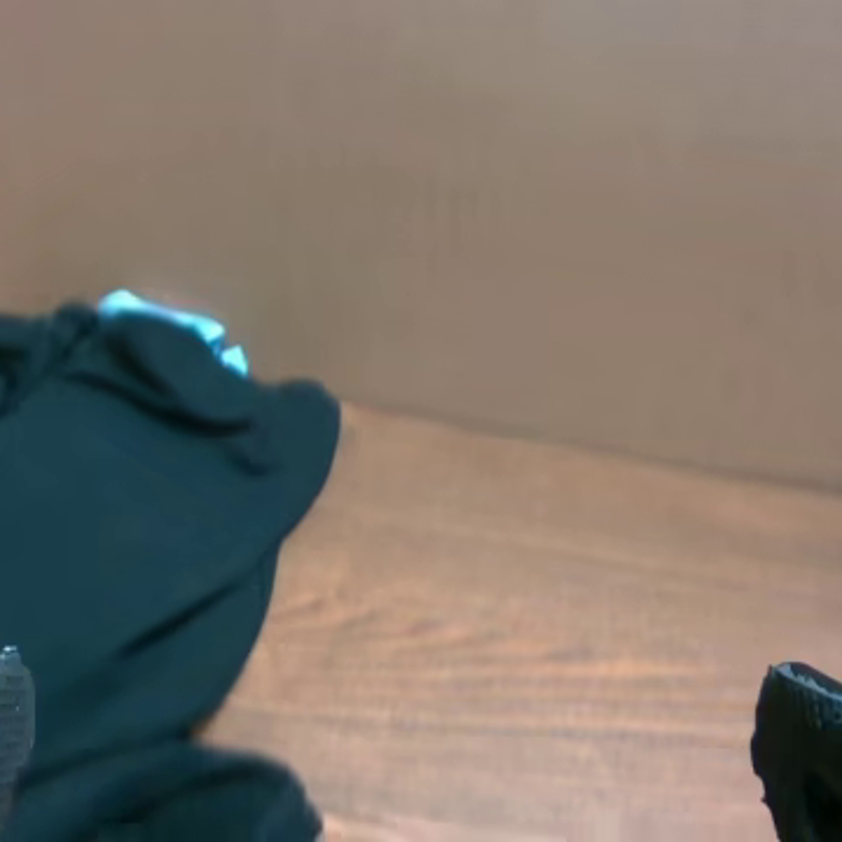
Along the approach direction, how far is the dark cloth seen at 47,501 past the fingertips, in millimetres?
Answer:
approx. 286 mm
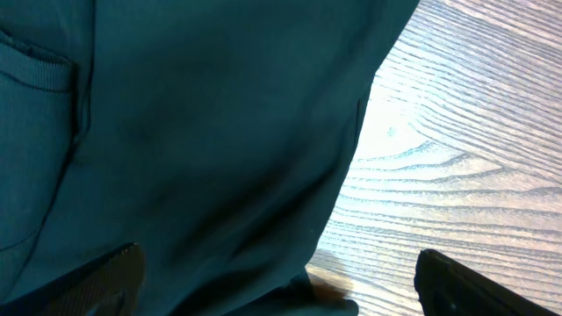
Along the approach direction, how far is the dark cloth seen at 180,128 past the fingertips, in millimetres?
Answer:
approx. 112 mm
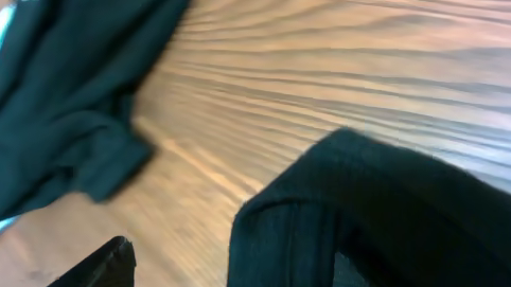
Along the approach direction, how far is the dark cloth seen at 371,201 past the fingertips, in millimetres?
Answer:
approx. 58 mm
